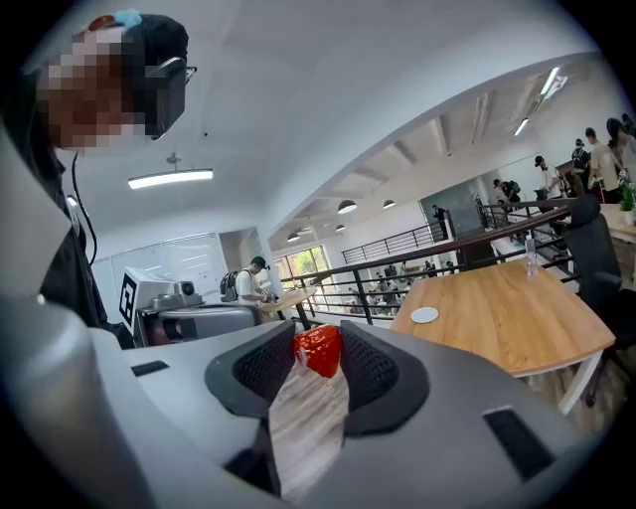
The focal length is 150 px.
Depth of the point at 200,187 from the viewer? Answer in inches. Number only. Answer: 81.7
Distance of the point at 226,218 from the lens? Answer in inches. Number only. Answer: 98.6
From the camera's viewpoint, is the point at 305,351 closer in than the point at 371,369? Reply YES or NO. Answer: NO
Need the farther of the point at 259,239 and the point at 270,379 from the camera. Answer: point at 259,239
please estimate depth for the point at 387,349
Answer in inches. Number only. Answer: 2.4
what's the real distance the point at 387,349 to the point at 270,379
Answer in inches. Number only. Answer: 2.6
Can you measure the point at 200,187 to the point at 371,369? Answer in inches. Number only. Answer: 125.4
